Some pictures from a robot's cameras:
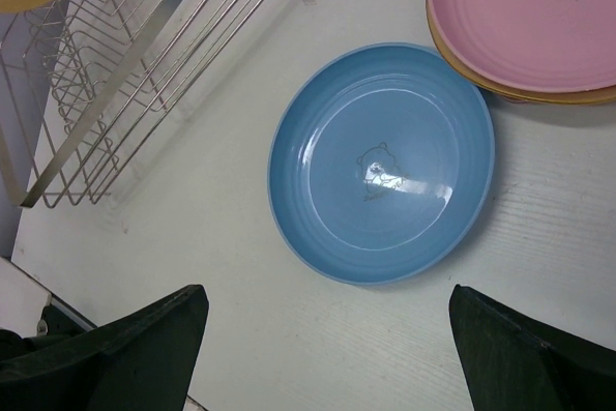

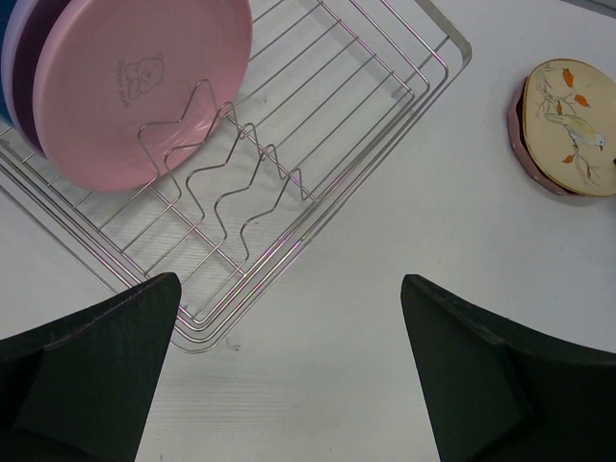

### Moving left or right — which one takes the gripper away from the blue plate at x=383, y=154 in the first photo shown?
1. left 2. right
1

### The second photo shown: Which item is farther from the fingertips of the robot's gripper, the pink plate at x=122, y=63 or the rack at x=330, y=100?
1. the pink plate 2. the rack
2

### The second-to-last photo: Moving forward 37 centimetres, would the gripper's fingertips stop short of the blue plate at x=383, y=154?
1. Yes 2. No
2

